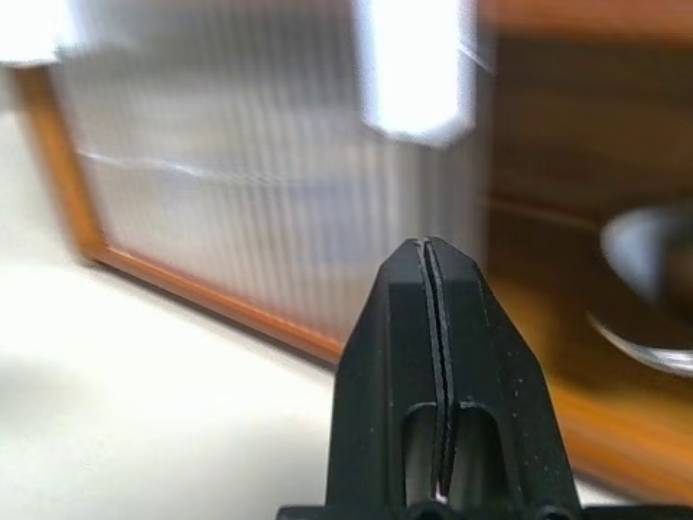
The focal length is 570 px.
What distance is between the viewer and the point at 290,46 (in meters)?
0.198

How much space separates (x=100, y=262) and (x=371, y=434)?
1.045 ft

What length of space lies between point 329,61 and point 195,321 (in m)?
0.162

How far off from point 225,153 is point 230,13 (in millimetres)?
59

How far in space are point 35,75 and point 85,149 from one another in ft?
0.138

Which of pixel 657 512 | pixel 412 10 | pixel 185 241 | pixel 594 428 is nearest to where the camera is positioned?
pixel 657 512

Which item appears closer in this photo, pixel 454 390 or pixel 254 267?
pixel 454 390

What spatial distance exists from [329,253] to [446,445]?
0.547ft

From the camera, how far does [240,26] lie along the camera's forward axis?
0.677ft

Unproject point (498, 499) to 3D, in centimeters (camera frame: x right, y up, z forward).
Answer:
(1.7, -2.7, 6.5)

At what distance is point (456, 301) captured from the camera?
0.273 ft

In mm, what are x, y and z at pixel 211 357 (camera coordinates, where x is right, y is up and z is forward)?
(-63, -46, 275)

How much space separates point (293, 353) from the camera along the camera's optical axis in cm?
27.1

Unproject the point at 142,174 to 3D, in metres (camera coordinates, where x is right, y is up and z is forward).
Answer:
(-0.102, 0.043, 0.287)

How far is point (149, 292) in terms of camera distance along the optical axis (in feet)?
1.057

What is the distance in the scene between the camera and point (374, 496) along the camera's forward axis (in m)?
0.063

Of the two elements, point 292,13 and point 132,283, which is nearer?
point 292,13

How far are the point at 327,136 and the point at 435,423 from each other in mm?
152

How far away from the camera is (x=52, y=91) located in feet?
0.950

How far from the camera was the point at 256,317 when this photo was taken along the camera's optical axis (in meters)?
0.280

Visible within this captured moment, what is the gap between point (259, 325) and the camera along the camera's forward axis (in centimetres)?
28.0

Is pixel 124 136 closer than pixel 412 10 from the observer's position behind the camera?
No

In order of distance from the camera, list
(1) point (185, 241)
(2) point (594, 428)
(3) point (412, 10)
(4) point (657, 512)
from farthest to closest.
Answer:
(1) point (185, 241)
(2) point (594, 428)
(3) point (412, 10)
(4) point (657, 512)
